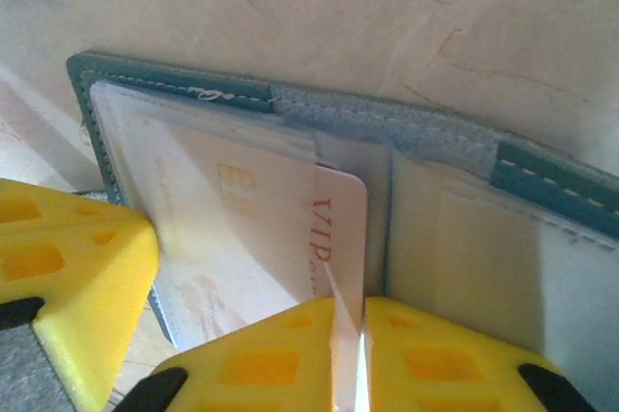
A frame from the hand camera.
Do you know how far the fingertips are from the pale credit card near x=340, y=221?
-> 26 mm
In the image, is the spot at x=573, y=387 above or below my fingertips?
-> below
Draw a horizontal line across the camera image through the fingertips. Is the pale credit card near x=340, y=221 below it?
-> no
